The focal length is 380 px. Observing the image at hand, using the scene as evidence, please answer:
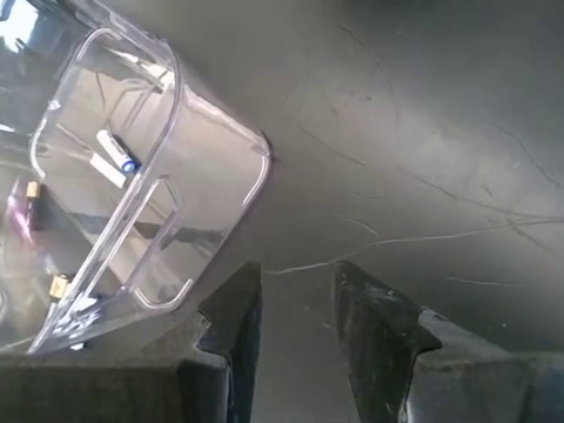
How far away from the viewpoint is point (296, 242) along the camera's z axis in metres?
0.226

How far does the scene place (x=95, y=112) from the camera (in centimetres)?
31.0

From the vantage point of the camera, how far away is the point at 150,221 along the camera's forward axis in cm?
16.3

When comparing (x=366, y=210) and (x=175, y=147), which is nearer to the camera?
(x=175, y=147)

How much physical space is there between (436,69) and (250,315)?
183 millimetres

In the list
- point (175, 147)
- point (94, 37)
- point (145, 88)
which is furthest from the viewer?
point (94, 37)

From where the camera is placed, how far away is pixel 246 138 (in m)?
0.247

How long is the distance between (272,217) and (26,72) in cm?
26.0

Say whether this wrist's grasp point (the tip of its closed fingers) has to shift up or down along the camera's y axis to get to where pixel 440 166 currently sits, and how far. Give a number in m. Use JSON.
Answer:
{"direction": "up", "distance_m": 0.043}

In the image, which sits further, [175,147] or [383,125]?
[383,125]

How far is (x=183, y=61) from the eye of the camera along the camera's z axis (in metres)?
0.281

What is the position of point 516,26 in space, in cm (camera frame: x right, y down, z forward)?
(11.5, -9.1, 19.5)

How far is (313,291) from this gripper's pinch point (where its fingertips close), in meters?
0.113

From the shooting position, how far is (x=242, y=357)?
2.89 inches

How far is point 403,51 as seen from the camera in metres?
0.216

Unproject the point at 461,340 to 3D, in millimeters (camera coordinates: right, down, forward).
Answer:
(29, 21, 64)

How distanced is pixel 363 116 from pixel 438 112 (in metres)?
0.039

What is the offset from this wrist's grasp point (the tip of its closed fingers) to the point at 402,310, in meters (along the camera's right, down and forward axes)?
(0.020, -0.001, -0.034)

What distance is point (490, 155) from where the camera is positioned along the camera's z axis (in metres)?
0.192

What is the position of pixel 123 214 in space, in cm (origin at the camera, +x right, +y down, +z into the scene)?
(-6.3, 0.1, 14.7)

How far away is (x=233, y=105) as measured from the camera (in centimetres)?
25.8

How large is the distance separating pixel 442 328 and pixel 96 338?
0.923ft

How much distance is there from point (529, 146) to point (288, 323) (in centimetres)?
15.2

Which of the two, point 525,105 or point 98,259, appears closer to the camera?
point 98,259

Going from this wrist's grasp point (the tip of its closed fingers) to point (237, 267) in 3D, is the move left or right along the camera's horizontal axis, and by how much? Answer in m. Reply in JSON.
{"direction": "left", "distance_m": 0.032}

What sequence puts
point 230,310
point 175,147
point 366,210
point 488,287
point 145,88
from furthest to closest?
1. point 145,88
2. point 366,210
3. point 488,287
4. point 175,147
5. point 230,310

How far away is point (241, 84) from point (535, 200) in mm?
182
